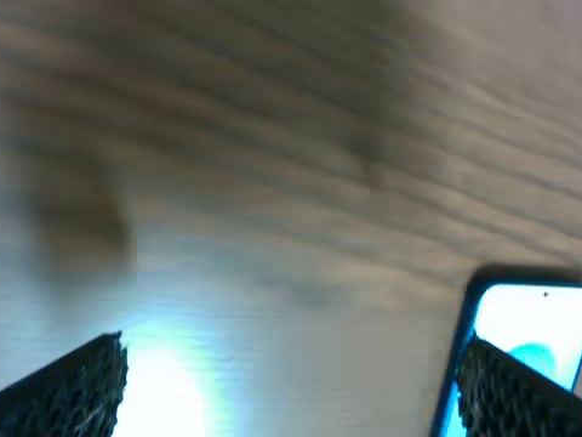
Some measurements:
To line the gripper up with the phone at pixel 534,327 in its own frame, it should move 103 mm to the right and 43 mm down.
